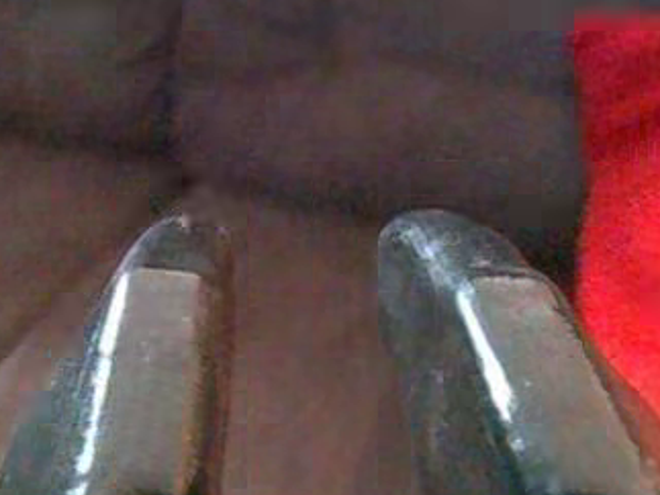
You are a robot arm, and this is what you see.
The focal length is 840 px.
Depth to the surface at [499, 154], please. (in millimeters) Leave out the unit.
588

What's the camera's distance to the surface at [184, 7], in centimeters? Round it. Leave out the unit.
64

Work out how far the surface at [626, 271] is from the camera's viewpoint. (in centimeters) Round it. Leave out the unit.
44

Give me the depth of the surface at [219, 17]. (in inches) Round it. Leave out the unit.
25

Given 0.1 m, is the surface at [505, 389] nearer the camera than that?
Yes

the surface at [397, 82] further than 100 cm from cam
No

